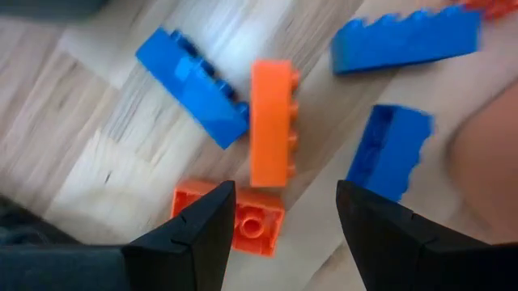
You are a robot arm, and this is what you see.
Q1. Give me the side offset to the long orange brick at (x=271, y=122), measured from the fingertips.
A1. 0.5 cm left

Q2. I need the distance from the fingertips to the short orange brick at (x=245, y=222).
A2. about 5.7 cm

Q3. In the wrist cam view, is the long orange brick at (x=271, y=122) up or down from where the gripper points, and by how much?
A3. 2.2 cm up

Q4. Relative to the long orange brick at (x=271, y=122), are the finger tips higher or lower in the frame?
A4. lower

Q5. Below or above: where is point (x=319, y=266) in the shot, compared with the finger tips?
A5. below

